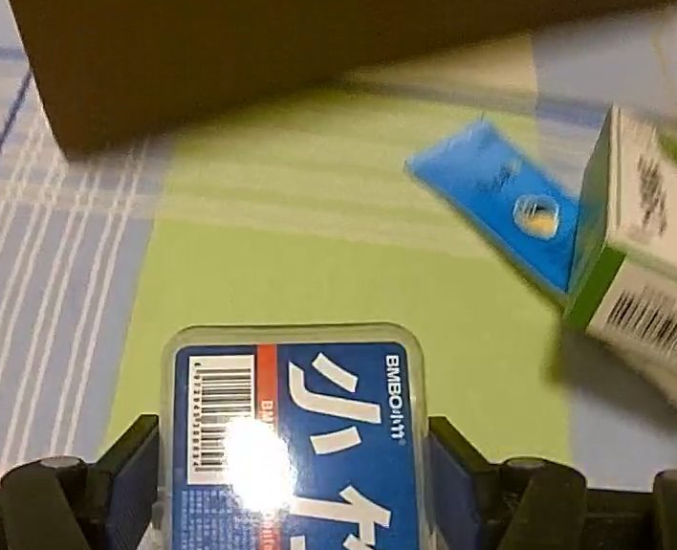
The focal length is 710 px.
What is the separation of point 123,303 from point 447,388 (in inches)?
4.30

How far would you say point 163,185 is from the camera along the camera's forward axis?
25.4 cm

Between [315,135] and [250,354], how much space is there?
0.15 meters

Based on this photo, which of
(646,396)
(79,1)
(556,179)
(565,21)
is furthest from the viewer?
(565,21)

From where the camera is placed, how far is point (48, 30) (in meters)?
0.20

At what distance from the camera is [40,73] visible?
0.21 meters

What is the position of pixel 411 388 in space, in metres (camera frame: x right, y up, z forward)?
(0.014, -0.022, 0.137)

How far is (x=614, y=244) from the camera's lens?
0.18m

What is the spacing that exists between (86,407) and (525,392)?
141 mm

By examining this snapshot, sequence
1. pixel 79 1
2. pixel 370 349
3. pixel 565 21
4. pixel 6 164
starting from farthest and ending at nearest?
pixel 565 21 → pixel 6 164 → pixel 79 1 → pixel 370 349

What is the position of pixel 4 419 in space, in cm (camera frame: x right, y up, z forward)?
(-10.4, -4.6, 20.4)

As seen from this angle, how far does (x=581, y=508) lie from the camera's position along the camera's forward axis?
8.8 cm

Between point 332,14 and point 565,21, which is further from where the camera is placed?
point 565,21

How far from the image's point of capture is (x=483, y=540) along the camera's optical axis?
0.10 meters

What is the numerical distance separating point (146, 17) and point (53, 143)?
7.5 cm

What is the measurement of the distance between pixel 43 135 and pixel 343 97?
0.12 m

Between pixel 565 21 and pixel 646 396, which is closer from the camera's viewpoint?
pixel 646 396

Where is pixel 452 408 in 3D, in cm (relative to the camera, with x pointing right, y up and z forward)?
(3.7, -4.3, 22.3)

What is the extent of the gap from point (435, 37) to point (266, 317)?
0.14 m

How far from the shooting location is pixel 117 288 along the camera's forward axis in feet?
0.76

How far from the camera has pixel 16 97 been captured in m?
0.27

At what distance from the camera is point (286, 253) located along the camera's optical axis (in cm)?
24.5
